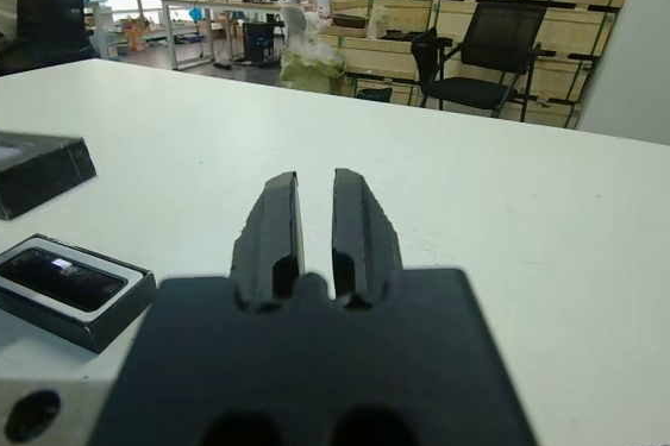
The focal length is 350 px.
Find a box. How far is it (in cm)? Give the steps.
Location: (85, 299)
Edges: (43, 329), (75, 248)
Size in the image = √((75 − 43)² + (329 − 248)²) = 87 px
True size ≈ 5.4 cm
Depth = focal length × true size ÷ size in the image = 350 × 5.4 ÷ 87 = 21.7 cm
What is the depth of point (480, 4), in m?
2.177
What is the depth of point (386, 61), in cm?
259.5
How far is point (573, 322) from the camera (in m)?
0.226
